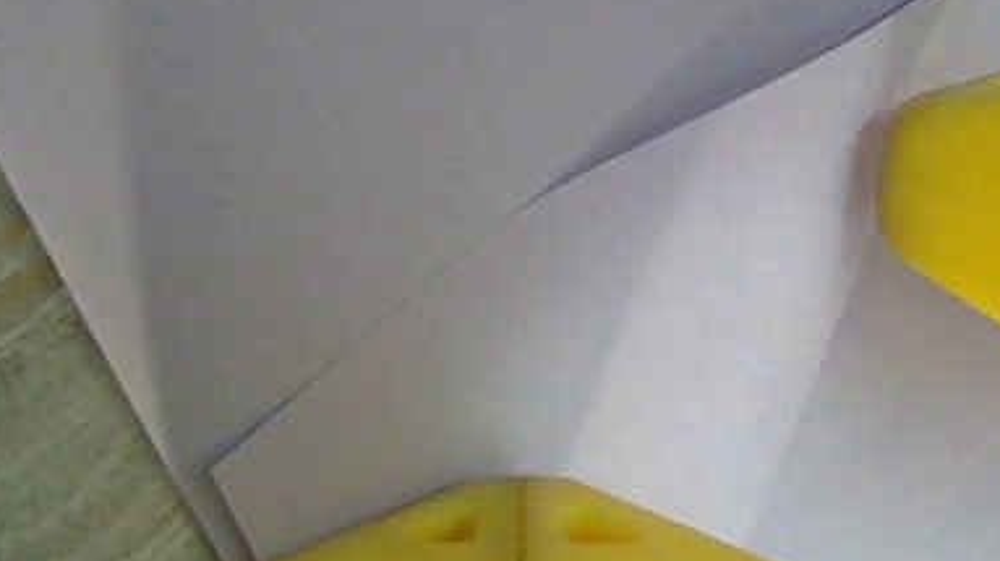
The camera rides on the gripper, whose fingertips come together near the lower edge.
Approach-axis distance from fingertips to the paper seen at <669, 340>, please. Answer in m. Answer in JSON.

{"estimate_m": 0.014}

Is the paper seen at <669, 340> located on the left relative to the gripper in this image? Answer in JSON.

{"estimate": false}

